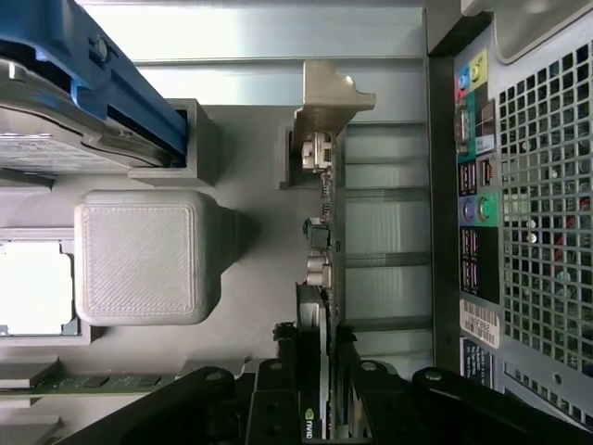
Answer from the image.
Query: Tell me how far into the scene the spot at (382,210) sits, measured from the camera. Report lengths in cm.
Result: approx. 22.1 cm
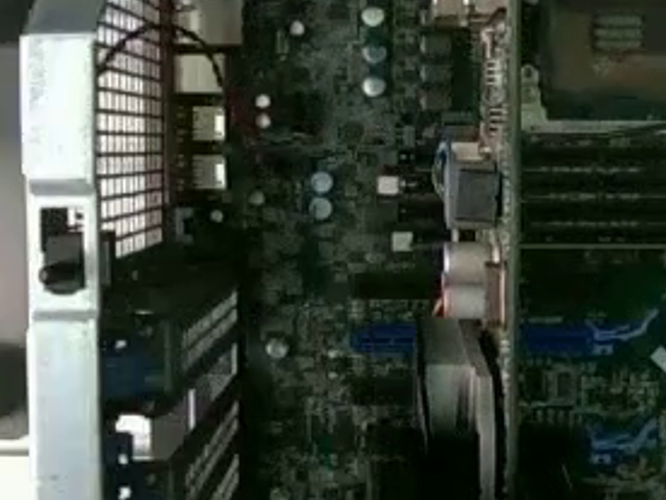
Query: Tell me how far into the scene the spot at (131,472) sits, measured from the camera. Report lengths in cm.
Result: approx. 27.0 cm
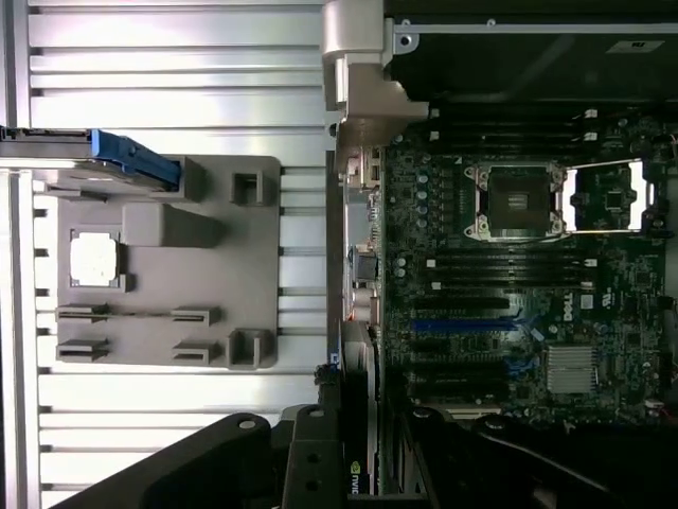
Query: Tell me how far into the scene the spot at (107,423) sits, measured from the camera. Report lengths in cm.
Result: approx. 41.9 cm
